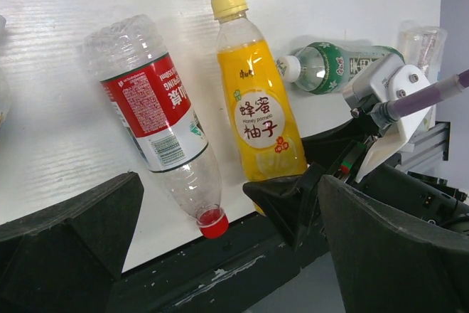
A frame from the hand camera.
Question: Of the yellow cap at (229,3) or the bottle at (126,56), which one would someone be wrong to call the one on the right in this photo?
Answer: the bottle

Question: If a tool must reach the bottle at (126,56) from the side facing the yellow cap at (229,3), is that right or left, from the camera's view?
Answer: right

